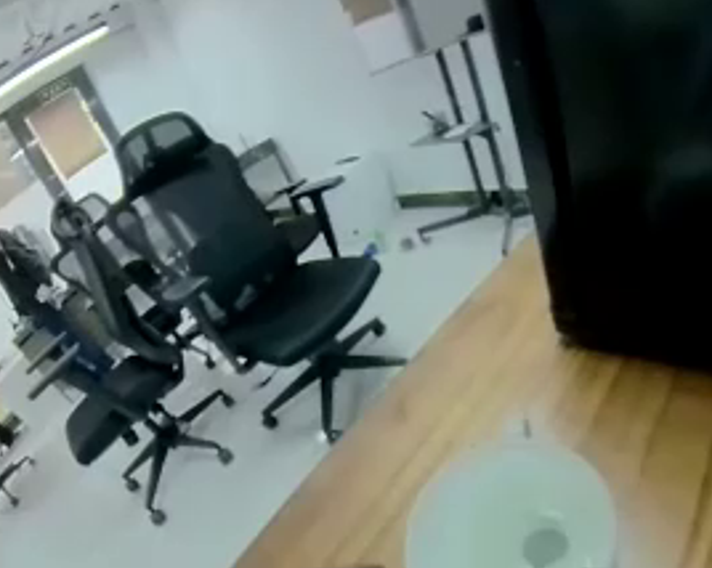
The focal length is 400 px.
white round container pixel:
(498,529)
point (317,468) z-depth:
313 millimetres
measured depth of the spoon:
not in view
